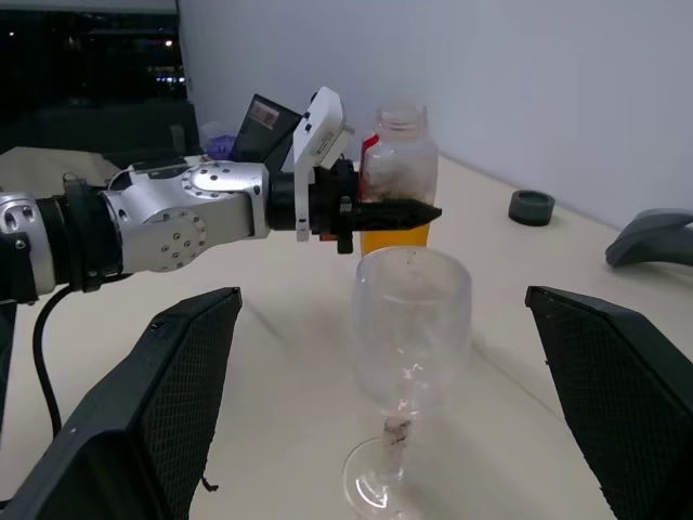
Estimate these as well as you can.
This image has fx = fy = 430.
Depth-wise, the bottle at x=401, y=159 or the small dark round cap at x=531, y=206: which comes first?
The bottle.
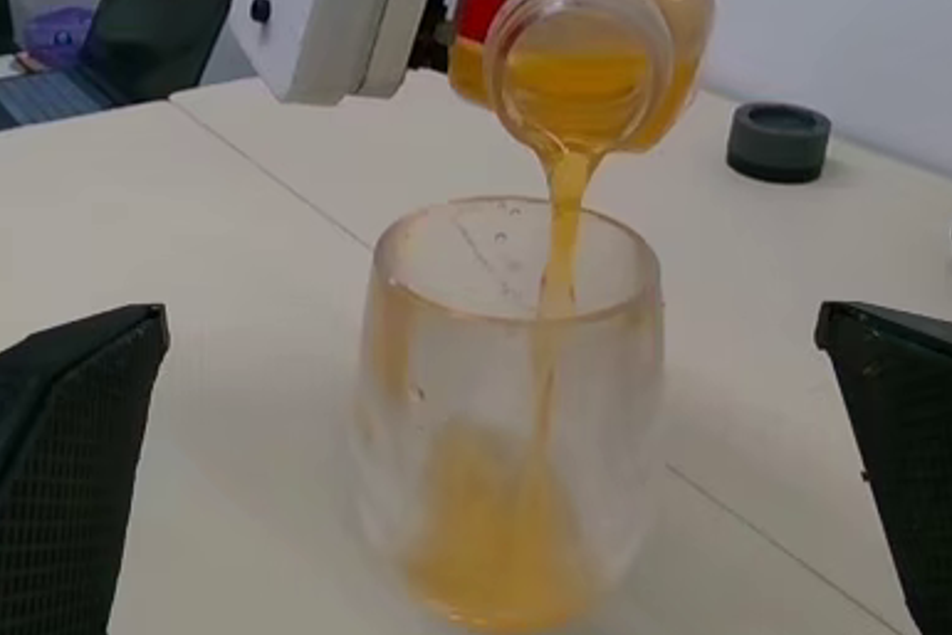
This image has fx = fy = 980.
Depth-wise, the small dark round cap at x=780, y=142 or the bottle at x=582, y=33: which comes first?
The bottle.
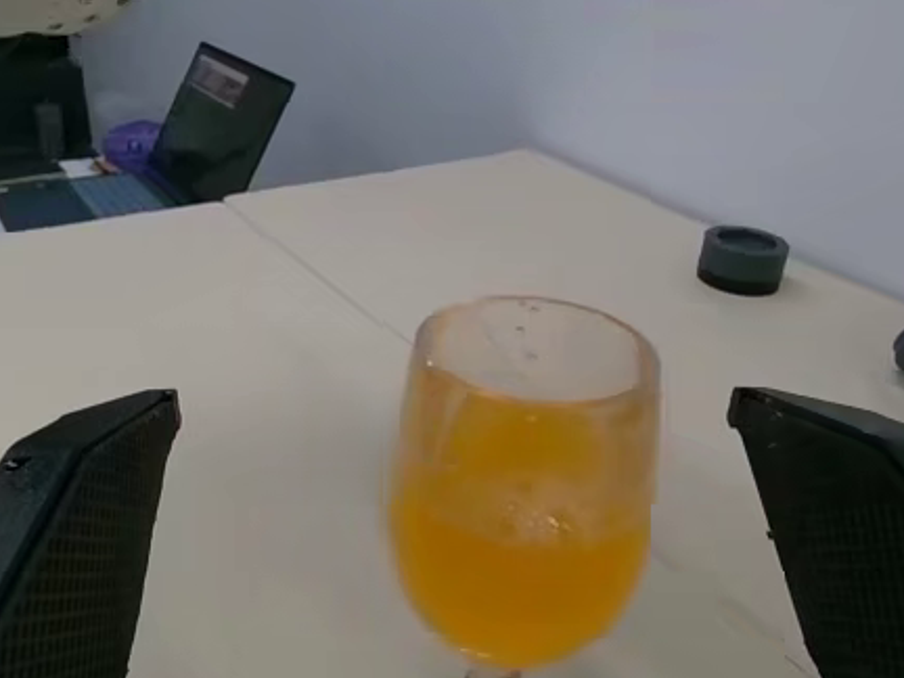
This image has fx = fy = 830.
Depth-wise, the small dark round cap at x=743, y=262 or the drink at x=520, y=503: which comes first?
The drink.
